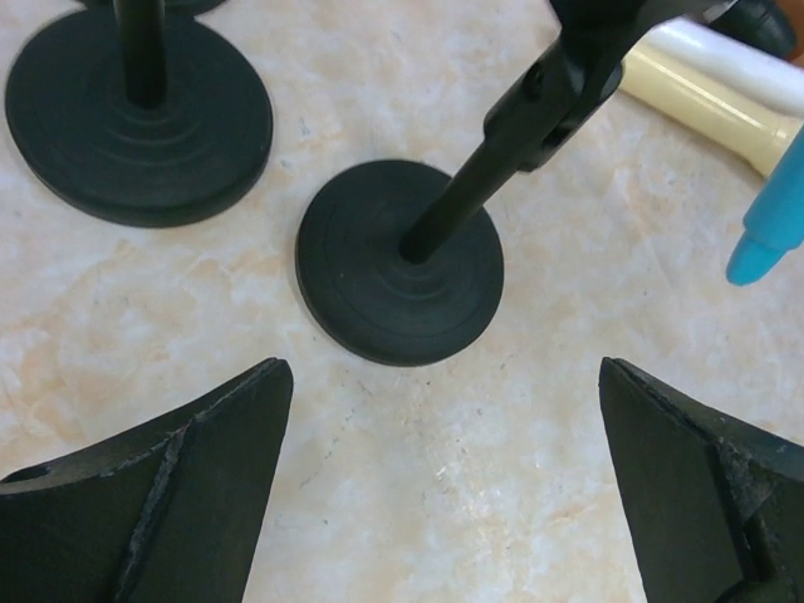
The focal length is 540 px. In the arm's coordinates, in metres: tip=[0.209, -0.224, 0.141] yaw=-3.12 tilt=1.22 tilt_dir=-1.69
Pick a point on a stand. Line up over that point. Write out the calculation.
Stand: at (140, 131)
Where the gripper would land: (346, 419)
Offset right in the image ≈ -0.106 m
Offset up in the image ≈ 0.119 m
Image right, in the arm's axes = (cos(yaw), sin(yaw)) = (cos(-3.12), sin(-3.12)) = (-1.000, -0.022)
Image up, in the arm's axes = (-sin(yaw), cos(yaw)) = (0.022, -1.000)
Move = offset right · image right + offset up · image up = -0.106 · (-1.000, -0.022) + 0.119 · (0.022, -1.000) = (0.109, -0.117) m
Target = tip + move = (0.209, -0.224) + (0.109, -0.117) = (0.318, -0.341) m
Distance to move = √(0.109² + (-0.117)²) = 0.160 m
Lined up to begin with (within 0.02 m)? 0.160 ≥ 0.02, so no
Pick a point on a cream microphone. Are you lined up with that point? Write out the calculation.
Cream microphone: at (710, 107)
Where the gripper would land: (346, 419)
Offset right in the image ≈ 0.236 m
Offset up in the image ≈ 0.223 m
Image right, in the arm's axes = (cos(yaw), sin(yaw)) = (cos(-3.12), sin(-3.12)) = (-1.000, -0.022)
Image up, in the arm's axes = (-sin(yaw), cos(yaw)) = (0.022, -1.000)
Move = offset right · image right + offset up · image up = 0.236 · (-1.000, -0.022) + 0.223 · (0.022, -1.000) = (-0.231, -0.228) m
Target = tip + move = (0.209, -0.224) + (-0.231, -0.228) = (-0.022, -0.452) m
Distance to move = √((-0.231)² + (-0.228)²) = 0.325 m
Lined up (within 0.02 m)? 0.325 ≥ 0.02, so no
